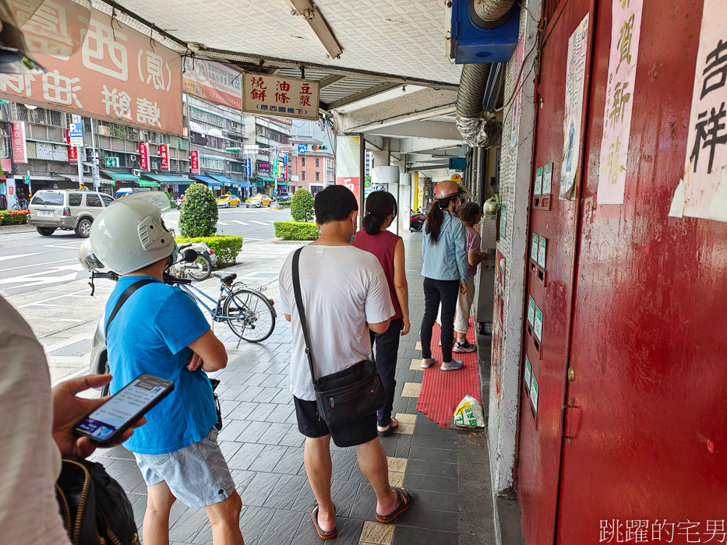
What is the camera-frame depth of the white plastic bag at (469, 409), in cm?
350.2
